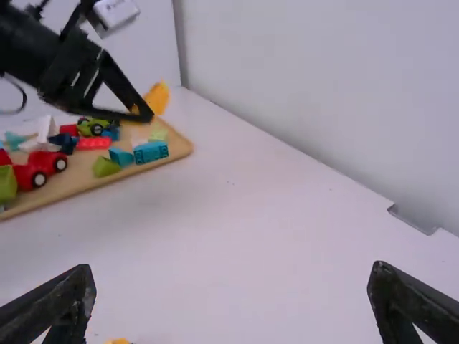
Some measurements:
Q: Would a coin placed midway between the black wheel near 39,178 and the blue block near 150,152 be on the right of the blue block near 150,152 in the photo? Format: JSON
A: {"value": "no"}
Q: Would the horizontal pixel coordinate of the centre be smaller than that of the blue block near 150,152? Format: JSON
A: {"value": "no"}
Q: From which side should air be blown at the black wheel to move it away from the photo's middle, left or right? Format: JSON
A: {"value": "right"}
